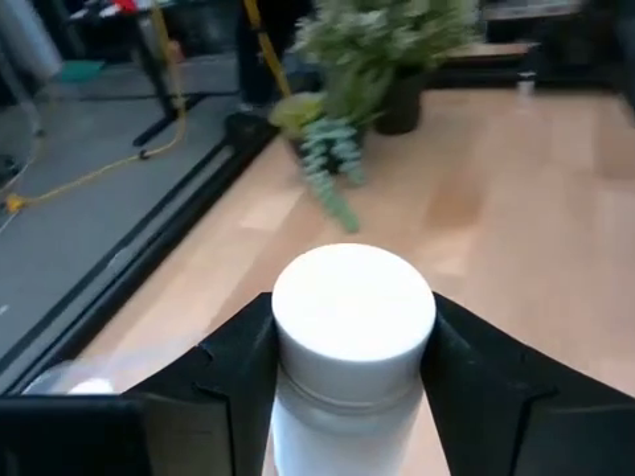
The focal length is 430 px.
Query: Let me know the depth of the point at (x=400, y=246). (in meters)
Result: 0.394 meters
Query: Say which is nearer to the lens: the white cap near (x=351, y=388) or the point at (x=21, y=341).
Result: The white cap near (x=351, y=388)
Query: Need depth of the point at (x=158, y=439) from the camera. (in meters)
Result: 0.041 meters
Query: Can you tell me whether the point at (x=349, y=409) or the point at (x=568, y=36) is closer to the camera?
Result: The point at (x=349, y=409)
